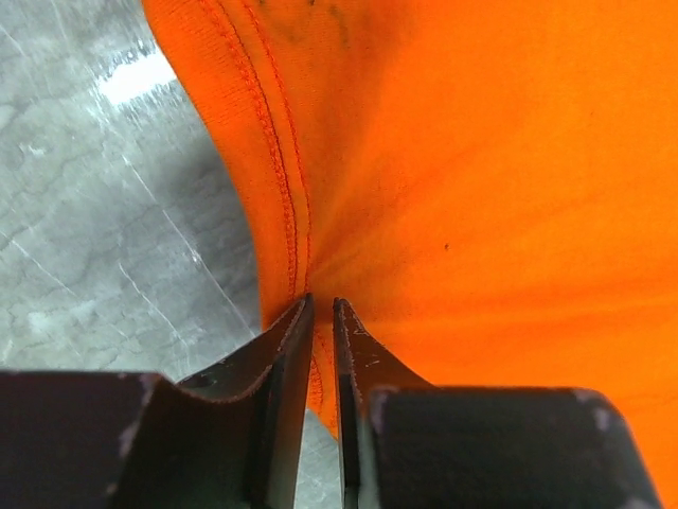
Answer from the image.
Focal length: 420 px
Is point (392, 330) less than 2.8 inches out from the lens? Return a boolean.
Answer: false
In this picture, how far from the camera is the stitched hem located at (287, 203), in inches? Roughly is fine.
Answer: 5
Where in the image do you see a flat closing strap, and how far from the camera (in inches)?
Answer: flat closing strap not visible
